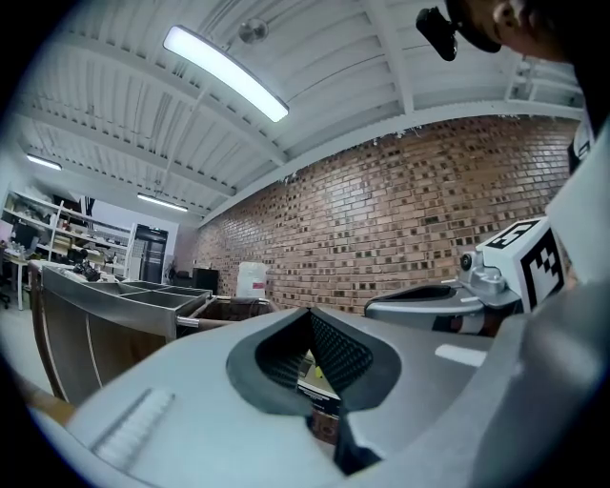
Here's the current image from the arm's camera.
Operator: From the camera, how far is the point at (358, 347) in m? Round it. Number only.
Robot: 0.06
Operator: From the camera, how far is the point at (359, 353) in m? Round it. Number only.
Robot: 0.06
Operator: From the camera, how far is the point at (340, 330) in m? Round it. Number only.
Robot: 0.07
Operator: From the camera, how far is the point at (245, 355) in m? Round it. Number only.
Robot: 0.05
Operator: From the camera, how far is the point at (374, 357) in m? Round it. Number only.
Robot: 0.05
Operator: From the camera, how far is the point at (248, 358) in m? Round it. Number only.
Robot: 0.05
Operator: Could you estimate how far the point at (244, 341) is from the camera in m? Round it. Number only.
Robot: 0.06
